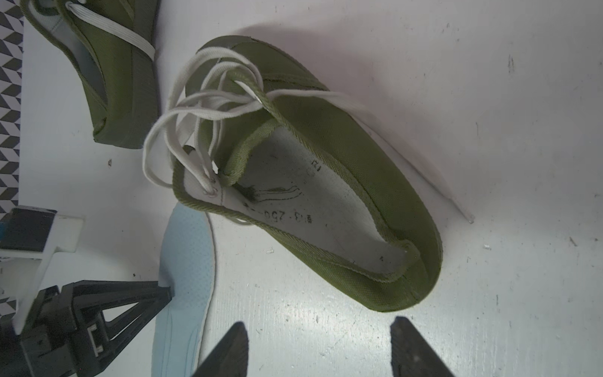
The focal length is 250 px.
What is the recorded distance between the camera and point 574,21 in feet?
0.492

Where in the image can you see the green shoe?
(335, 137)

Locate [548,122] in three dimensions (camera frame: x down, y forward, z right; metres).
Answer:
(-0.037, 0.153, 0.146)

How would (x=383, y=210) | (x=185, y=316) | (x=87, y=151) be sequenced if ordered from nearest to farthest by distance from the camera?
1. (x=383, y=210)
2. (x=185, y=316)
3. (x=87, y=151)

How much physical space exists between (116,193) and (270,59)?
281 millimetres

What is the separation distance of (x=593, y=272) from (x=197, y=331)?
0.310m

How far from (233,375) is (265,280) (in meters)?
0.154

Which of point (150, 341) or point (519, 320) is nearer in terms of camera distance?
point (519, 320)

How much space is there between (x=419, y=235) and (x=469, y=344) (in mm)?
85

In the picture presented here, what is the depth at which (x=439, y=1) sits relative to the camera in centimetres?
17.8

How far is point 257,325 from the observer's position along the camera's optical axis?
23.1 centimetres

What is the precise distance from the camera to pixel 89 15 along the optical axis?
240mm

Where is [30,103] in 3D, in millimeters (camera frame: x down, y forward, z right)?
(-146, 447, -501)

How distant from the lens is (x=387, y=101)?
19.0 centimetres

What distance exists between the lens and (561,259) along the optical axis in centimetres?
15.0

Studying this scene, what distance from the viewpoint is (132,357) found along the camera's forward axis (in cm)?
30.6

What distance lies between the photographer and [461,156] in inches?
6.71

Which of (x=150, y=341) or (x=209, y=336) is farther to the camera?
(x=150, y=341)
